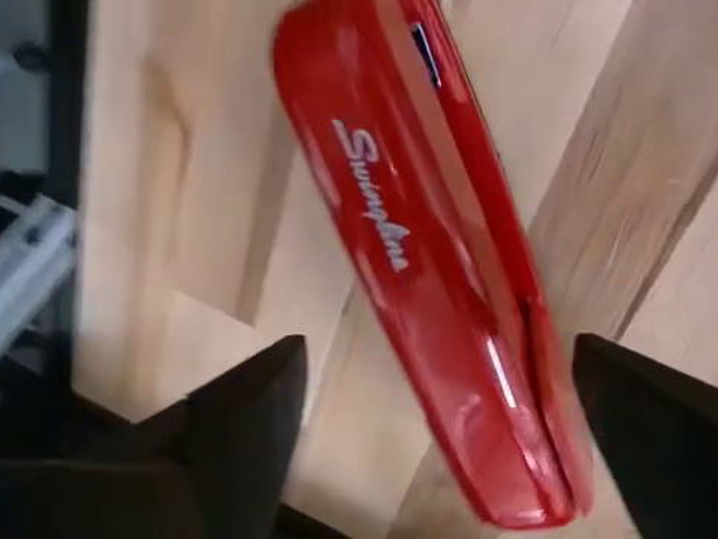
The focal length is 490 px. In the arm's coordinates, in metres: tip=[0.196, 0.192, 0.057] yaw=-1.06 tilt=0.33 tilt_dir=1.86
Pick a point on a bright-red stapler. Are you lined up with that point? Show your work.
Bright-red stapler: at (424, 256)
Where the gripper would land: (455, 345)
Gap right in the image ≈ -0.007 m
Gap up in the image ≈ 0.021 m
Image right, in the arm's axes = (cos(yaw), sin(yaw)) = (cos(-1.06), sin(-1.06)) = (0.489, -0.872)
Image up, in the arm's axes = (-sin(yaw), cos(yaw)) = (0.872, 0.489)
Move = gap right × image right + gap up × image up = -0.007 × (0.489, -0.872) + 0.021 × (0.872, 0.489) = (0.015, 0.016) m
New position = tip + move = (0.196, 0.192) + (0.015, 0.016) = (0.211, 0.208) m
Length of the move = √(0.015² + 0.016²) = 0.022 m
Lined up (within 0.02 m)? 0.022 ≥ 0.02, so no
